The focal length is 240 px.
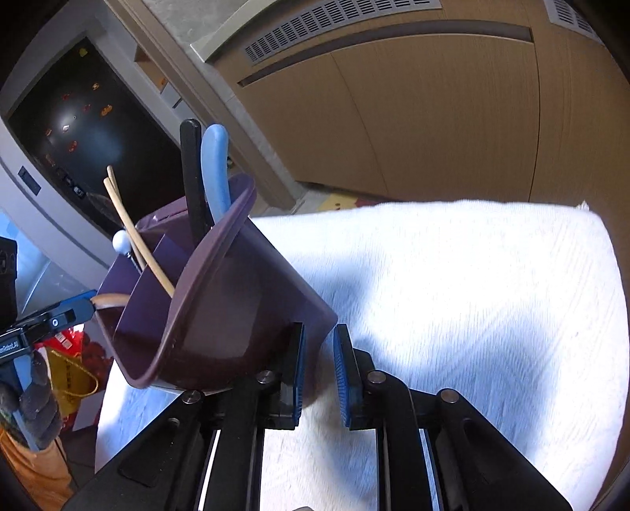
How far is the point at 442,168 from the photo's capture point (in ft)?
1.616

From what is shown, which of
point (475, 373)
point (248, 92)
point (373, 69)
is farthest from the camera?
point (248, 92)

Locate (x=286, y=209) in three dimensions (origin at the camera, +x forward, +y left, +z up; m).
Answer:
(1.093, 0.138, 0.265)

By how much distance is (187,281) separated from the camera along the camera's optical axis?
0.236ft

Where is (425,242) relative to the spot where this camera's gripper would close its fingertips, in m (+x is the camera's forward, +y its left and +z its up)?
(0.016, -0.069, 0.053)

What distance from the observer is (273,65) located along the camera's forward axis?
49.2 cm

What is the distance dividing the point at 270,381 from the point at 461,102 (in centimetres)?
51.0

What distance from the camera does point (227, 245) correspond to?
7.6 cm

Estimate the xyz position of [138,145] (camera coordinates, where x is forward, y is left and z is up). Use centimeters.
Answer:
(148.5, 155.5, 106.4)

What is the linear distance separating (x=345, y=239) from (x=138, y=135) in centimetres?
230.9

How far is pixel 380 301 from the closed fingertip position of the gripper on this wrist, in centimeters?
4.2

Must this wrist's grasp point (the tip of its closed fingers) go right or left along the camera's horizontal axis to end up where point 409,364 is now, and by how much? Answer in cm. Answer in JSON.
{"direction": "right", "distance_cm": 4.7}

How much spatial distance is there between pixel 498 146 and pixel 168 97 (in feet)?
6.921

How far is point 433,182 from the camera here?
0.557 metres

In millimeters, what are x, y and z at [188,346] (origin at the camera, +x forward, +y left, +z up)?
(70, 43, -27)

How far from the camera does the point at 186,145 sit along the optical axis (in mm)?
85

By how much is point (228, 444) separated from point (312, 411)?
8.5 cm

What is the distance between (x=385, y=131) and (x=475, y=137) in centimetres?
22.7

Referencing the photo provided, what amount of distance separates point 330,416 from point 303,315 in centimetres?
6.1

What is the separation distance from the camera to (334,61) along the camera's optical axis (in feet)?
1.302

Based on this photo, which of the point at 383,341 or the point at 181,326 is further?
the point at 383,341

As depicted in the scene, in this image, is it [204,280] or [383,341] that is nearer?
[204,280]

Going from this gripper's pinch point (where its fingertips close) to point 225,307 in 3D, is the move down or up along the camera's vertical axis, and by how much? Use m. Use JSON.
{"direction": "up", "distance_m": 0.022}

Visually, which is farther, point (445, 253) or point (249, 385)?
point (445, 253)

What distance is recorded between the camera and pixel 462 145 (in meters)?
0.398

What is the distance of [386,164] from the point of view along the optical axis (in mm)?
616

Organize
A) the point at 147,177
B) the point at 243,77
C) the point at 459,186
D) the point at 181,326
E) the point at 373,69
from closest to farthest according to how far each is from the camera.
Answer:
the point at 181,326
the point at 373,69
the point at 459,186
the point at 243,77
the point at 147,177
